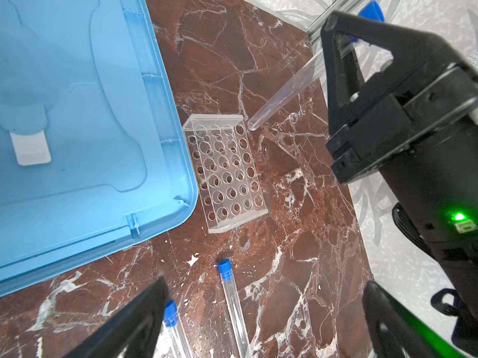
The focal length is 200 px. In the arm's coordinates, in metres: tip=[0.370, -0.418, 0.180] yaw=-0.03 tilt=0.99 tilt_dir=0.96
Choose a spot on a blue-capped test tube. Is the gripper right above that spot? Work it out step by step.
Blue-capped test tube: at (226, 270)
Going straight down, the gripper lands at: (161, 268)
Gap right in the picture ≈ 0.070 m
Gap up in the picture ≈ -0.006 m
Picture right, in the arm's axes = (cos(yaw), sin(yaw)) = (cos(-0.03), sin(-0.03)) = (1.000, -0.030)
Picture up, in the arm's axes = (-sin(yaw), cos(yaw)) = (0.030, 1.000)
Move = gap right * picture right + gap up * picture up = 0.070 * (1.000, -0.030) + (-0.006) * (0.030, 1.000) = (0.070, -0.008) m
Goal = tip + move = (0.370, -0.418) + (0.070, -0.008) = (0.440, -0.426) m
Length of the move = sqrt(0.070^2 + (-0.008)^2) = 0.070 m
Lined up (within 0.02 m)? 0.070 >= 0.02, so no
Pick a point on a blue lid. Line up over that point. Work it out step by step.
Blue lid: at (86, 178)
Going straight down, the gripper lands at: (161, 268)
Gap right in the picture ≈ -0.076 m
Gap up in the picture ≈ 0.077 m
Picture right, in the arm's axes = (cos(yaw), sin(yaw)) = (cos(-0.03), sin(-0.03)) = (1.000, -0.030)
Picture up, in the arm's axes = (-sin(yaw), cos(yaw)) = (0.030, 1.000)
Move = gap right * picture right + gap up * picture up = -0.076 * (1.000, -0.030) + 0.077 * (0.030, 1.000) = (-0.074, 0.079) m
Goal = tip + move = (0.370, -0.418) + (-0.074, 0.079) = (0.296, -0.339) m
Length of the move = sqrt((-0.074)^2 + 0.079^2) = 0.108 m
Lined up before moving (within 0.02 m)? 0.108 >= 0.02, so no
